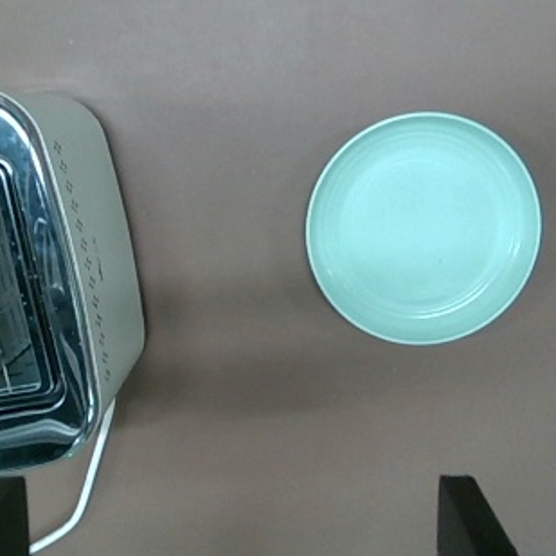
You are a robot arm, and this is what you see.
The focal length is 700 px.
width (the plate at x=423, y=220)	199 millimetres.
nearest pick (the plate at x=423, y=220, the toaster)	The toaster.
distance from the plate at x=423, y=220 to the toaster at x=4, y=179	345 millimetres.
